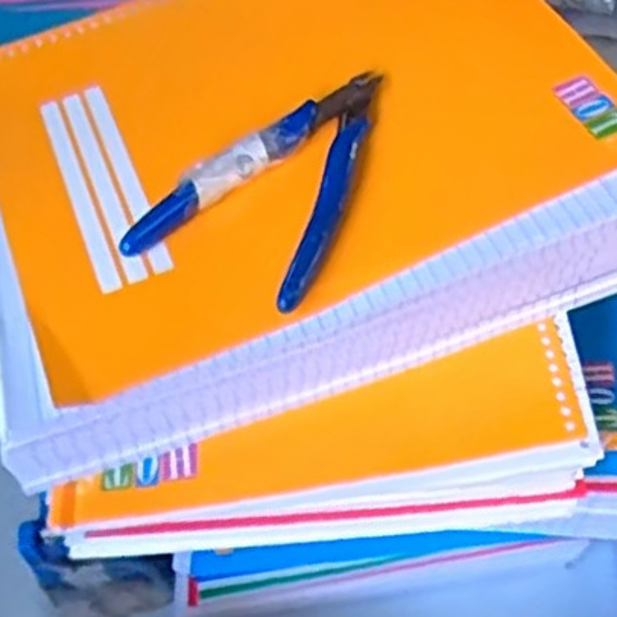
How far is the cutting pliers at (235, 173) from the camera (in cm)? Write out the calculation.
Opposite edges: (363, 72), (281, 312)
Actual size across the line of sight ~ 9.8 cm
Apparent size = sqrt((363 - 281)**2 + (312 - 72)**2) = 254 px
Focal length ~ 910 px
Distance = focal length * actual size / apparent size = 910 * 9.8 / 254 = 35.1 cm
